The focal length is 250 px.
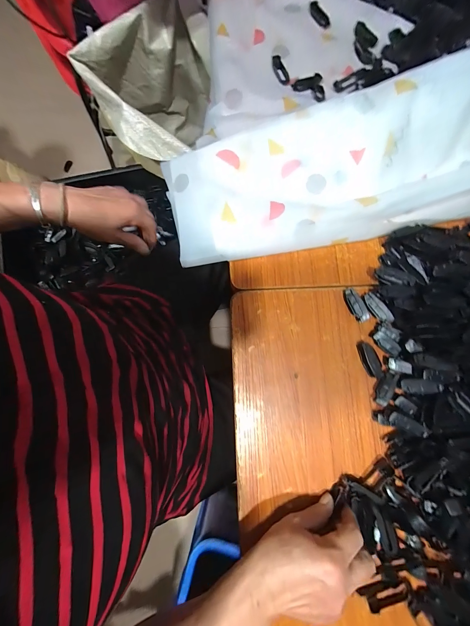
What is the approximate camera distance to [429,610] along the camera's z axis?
275mm

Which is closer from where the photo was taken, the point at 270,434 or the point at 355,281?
the point at 270,434

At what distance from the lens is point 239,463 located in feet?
1.05

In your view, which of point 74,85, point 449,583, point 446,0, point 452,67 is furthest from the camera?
point 74,85

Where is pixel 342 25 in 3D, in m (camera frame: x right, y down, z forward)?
(0.191, -0.512, 0.439)

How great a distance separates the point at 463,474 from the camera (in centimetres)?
28.8

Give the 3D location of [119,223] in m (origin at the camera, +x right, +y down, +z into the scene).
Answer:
(-0.162, -0.125, 0.353)

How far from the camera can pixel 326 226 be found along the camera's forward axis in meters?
0.34

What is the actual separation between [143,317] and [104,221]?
153mm

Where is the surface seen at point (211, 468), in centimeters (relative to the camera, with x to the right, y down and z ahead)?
(-4.0, 27.1, 43.4)

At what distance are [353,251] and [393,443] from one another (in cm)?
26.6

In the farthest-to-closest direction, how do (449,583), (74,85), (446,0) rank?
1. (74,85)
2. (446,0)
3. (449,583)

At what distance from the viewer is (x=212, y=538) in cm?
55.6

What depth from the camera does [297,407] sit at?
32.8 cm

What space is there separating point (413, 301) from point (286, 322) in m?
0.16

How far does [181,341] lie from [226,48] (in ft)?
1.68

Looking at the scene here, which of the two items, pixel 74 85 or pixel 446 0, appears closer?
pixel 446 0

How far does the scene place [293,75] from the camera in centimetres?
42.8

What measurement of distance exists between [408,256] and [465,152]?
192mm

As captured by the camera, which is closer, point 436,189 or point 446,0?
point 436,189

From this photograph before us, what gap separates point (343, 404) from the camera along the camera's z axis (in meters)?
0.33

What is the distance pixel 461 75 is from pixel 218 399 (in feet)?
1.98

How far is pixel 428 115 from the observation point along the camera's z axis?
34.1 centimetres
